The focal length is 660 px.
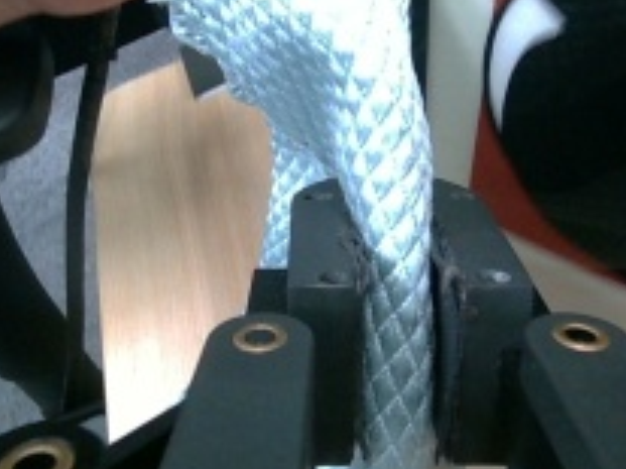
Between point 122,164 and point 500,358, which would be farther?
point 122,164

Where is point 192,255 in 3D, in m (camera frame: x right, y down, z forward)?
(-0.058, 0.010, 0.316)

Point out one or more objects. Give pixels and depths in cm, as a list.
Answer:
- cloth (331, 65): 8.4 cm

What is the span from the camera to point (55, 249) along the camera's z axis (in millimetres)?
1211

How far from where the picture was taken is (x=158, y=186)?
34.5 centimetres

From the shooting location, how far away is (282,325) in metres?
0.07

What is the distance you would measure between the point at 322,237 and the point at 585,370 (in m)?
0.04

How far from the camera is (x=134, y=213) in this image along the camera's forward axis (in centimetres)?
34.0

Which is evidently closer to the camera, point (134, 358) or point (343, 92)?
point (343, 92)

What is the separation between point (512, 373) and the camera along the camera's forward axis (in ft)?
0.25

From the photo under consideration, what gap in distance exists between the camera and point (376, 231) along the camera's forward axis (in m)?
0.09

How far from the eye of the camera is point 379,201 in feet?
0.28

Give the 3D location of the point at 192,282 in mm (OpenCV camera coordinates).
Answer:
(-56, 22, 308)

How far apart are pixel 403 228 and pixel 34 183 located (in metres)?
1.37

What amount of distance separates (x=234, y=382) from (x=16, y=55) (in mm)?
266

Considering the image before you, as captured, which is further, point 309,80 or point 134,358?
point 134,358

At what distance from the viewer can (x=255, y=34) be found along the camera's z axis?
0.09m
